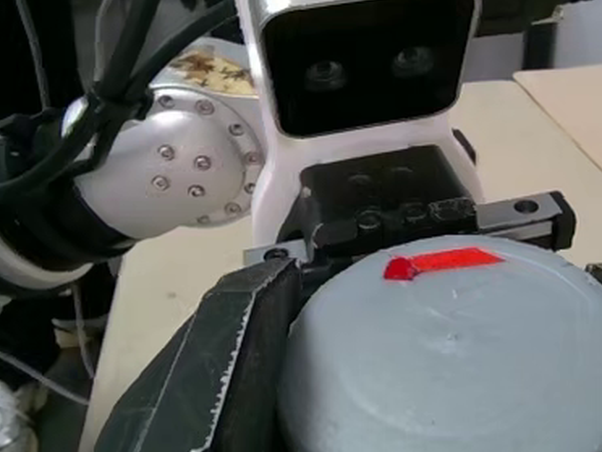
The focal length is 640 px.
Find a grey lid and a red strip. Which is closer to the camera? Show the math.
Grey lid: at (463, 405), depth ≈ 7.4 cm
Red strip: at (402, 268), depth ≈ 9.9 cm
Depths: 7.4 < 9.9
Closer to the camera: grey lid
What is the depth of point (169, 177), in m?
0.218
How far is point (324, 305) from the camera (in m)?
0.091
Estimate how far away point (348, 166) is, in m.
0.149
